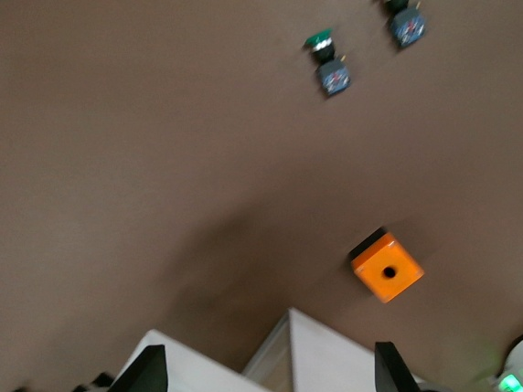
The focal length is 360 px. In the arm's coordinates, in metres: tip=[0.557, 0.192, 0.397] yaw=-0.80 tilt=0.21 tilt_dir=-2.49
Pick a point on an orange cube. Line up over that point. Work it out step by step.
Orange cube: pixel (382, 264)
Spot straight below the gripper: (290, 176)
Gap right in the image: about 0.136 m
Gap up in the image: about -0.122 m
Image right, in the arm's axes = (cos(yaw), sin(yaw)) = (cos(-0.80), sin(-0.80)) = (0.697, -0.717)
Image up, in the arm's axes = (-sin(yaw), cos(yaw)) = (0.717, 0.697)
Move = gap right * image right + gap up * image up = 0.136 * (0.697, -0.717) + (-0.122) * (0.717, 0.697) = (0.007, -0.183) m
New position = tip + move = (0.557, 0.192) + (0.007, -0.183) = (0.564, 0.009) m
Distance to move = sqrt(0.007^2 + (-0.183)^2) = 0.183 m
Lined up before moving (within 0.02 m)? 0.183 >= 0.02, so no
